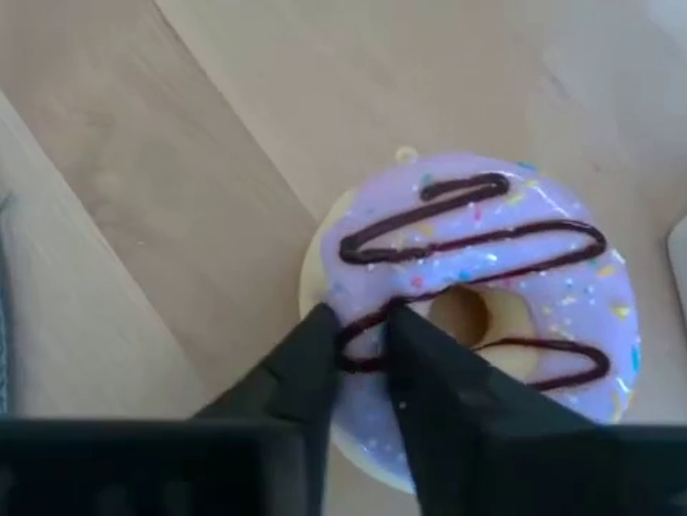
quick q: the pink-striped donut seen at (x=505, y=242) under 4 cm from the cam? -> Nope.
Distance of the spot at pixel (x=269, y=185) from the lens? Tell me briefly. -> 12.8 cm.
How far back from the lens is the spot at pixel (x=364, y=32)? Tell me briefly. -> About 14.2 cm.
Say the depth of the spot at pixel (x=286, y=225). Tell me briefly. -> 12.7 cm from the camera.
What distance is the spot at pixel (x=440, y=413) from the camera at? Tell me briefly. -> Looks like 7.1 cm.
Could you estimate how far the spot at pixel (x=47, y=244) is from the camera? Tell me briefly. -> About 11.2 cm.
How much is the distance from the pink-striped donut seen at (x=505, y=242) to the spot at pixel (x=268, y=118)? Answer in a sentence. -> The distance is about 7.4 cm.
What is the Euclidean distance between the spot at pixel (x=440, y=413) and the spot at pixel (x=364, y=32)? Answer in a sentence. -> I'd say 11.8 cm.
